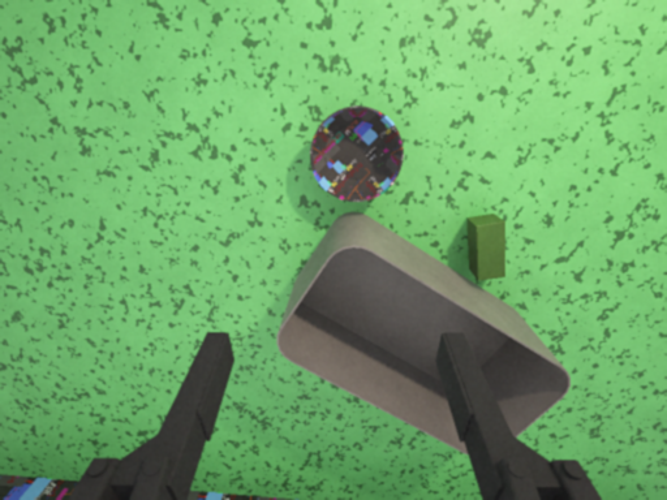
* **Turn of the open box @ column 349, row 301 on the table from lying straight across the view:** 32°
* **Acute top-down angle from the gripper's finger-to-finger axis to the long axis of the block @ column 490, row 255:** 80°
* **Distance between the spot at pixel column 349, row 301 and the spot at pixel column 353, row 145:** 199 millimeters
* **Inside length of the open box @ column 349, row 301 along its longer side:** 284 millimeters
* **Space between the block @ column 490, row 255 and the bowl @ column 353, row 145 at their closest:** 103 millimeters
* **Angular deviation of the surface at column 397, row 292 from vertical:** 90°
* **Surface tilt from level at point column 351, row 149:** 0°
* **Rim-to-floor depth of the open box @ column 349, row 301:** 113 millimeters
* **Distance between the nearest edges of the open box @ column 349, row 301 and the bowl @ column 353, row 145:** 20 millimeters
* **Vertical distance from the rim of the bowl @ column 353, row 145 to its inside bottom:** 31 millimeters
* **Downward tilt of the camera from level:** 68°
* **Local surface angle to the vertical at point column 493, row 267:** 90°
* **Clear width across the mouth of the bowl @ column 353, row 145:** 93 millimeters
